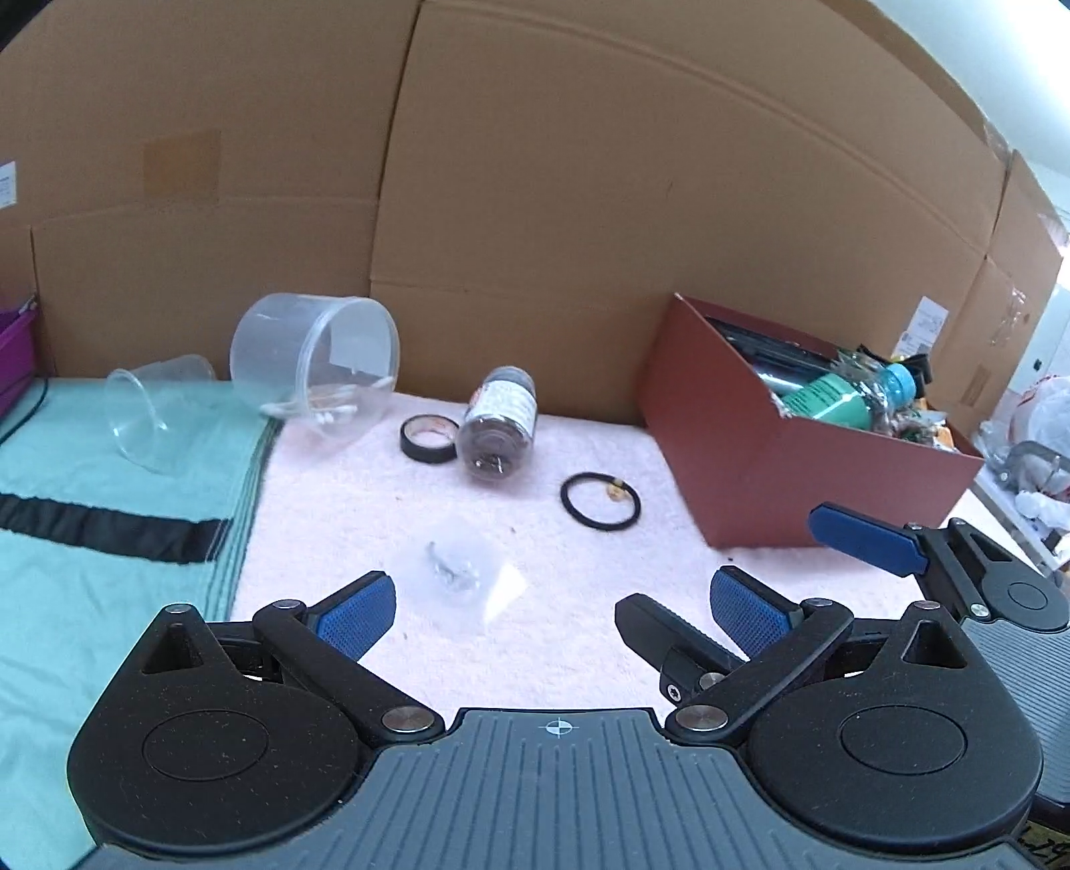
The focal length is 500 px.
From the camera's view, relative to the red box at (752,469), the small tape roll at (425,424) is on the left.
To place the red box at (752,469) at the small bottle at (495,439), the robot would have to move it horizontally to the left in the image.
